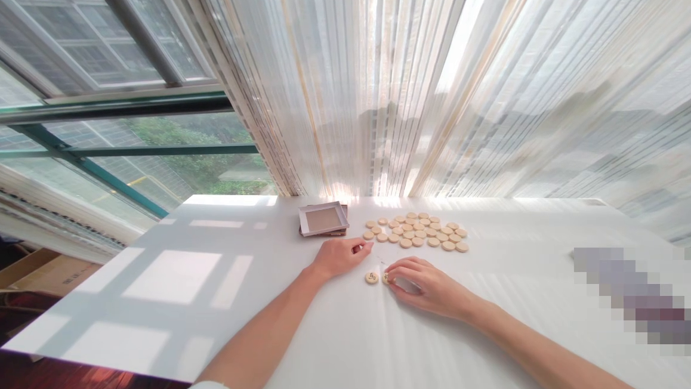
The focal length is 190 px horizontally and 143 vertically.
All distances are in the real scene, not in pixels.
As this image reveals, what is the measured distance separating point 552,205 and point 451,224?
0.32 metres

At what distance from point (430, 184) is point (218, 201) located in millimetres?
687

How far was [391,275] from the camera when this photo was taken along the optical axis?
33.7cm

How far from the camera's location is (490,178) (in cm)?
48.6

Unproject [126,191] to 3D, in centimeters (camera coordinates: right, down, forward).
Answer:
(-106.1, -2.2, 87.1)

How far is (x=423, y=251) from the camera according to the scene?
40.6cm

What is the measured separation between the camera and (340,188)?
566 millimetres

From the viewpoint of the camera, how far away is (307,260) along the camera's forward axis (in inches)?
15.75

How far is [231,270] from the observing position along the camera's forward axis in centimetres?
39.6

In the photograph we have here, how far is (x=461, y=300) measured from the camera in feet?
0.90

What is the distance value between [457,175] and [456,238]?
0.668 feet

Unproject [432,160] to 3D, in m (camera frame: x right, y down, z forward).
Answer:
(0.203, -0.106, 0.443)

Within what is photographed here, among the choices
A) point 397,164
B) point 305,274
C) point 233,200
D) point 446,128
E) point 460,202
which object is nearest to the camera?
point 305,274

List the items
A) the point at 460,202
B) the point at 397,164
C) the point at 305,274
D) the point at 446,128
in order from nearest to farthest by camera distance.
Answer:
the point at 305,274, the point at 446,128, the point at 397,164, the point at 460,202

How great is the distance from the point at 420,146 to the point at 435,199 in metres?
0.21

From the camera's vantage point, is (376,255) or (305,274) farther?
(376,255)

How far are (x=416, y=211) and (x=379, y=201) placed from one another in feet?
0.36

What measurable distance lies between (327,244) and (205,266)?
303 mm

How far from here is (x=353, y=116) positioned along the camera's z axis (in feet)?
1.22

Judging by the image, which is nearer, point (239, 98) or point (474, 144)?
point (239, 98)

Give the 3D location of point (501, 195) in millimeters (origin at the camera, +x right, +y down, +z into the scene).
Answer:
(468, 3, 573)

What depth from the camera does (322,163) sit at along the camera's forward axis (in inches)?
18.63
